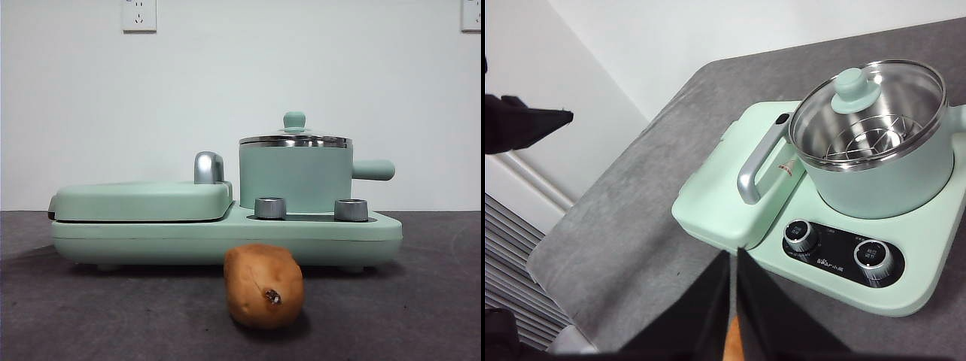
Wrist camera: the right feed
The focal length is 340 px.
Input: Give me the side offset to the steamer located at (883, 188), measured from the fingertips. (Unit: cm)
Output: Right: 14.9 centimetres.
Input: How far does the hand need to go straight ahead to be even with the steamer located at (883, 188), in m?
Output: 0.204 metres.
